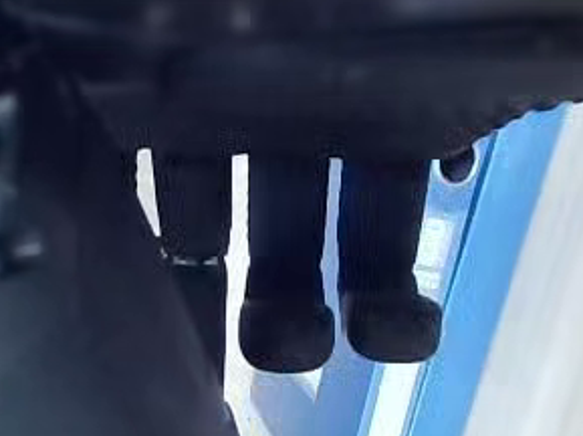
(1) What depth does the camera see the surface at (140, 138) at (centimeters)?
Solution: 7.0 centimeters
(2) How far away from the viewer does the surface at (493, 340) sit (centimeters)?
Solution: 36.9 centimeters
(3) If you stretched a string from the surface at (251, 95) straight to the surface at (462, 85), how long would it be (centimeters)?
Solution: 2.1 centimeters
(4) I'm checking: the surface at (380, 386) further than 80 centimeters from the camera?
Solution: No
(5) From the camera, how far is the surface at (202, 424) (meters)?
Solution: 0.065 meters
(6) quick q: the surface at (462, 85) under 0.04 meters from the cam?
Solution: No
